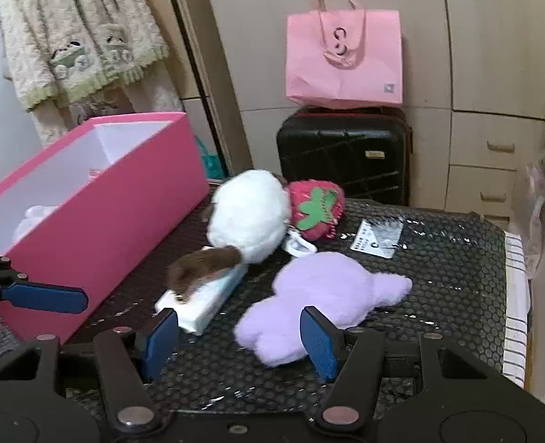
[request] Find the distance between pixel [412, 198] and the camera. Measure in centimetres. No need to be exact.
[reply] About 114 centimetres from the camera.
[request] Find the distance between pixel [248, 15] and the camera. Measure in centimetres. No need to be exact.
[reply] About 93 centimetres from the camera.
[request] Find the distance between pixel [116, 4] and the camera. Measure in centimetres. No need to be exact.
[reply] About 95 centimetres from the camera.
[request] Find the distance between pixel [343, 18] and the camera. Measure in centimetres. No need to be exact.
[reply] About 79 centimetres from the camera.
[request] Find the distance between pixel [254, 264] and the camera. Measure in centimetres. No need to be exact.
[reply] About 32 centimetres from the camera.
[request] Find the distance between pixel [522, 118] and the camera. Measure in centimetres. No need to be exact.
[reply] About 82 centimetres from the camera.
